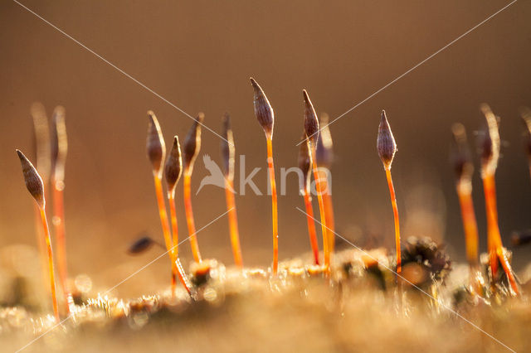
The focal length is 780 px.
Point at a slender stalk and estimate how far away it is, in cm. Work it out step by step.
Location: (490, 196)
Opposite edges: (484, 103), (517, 294)
Span in pixels = sqrt((517 - 484)^2 + (294 - 103)^2) = 194 px
True span ≈ 1.2 cm
Distance from the camera = focal length * true span / span in pixels = 780 * 1.2 / 194 = 4.8 cm
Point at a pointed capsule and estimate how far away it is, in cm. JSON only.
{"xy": [41, 139], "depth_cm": 5.4}
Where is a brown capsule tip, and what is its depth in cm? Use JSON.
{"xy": [59, 144], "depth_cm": 5.2}
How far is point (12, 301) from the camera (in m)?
0.056
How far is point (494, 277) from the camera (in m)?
0.048
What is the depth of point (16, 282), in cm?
5.8
